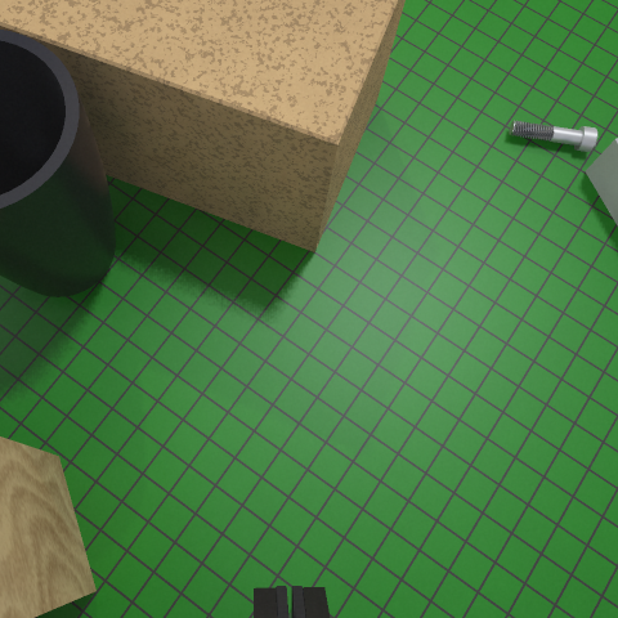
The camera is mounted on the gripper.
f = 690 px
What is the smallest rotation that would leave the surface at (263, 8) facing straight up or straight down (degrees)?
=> roughly 0°
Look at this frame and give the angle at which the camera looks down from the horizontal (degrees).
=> roughly 72°
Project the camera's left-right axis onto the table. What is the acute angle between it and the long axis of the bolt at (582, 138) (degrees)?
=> roughly 9°
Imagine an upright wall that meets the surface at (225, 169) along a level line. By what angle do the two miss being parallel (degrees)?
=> roughly 0°
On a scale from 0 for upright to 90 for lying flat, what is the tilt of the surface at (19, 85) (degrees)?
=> roughly 2°
